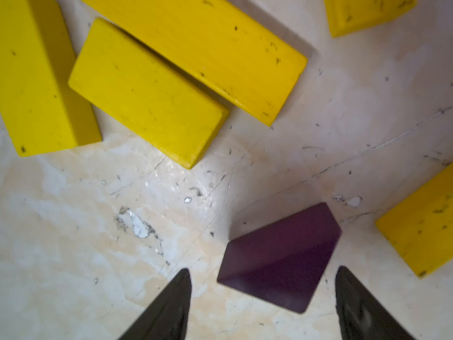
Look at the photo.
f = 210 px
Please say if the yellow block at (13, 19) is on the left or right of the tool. Pretty sure it's left.
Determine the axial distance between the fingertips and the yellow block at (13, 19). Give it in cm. Still 4.0 centimeters.
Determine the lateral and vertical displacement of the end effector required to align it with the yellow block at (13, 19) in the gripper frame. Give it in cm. Move 10.2 centimeters to the left and 9.8 centimeters up.
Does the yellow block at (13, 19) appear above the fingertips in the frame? Yes.
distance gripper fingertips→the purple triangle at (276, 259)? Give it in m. 0.015 meters from the fingertips.
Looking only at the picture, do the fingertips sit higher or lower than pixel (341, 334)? The fingertips are higher in the picture.
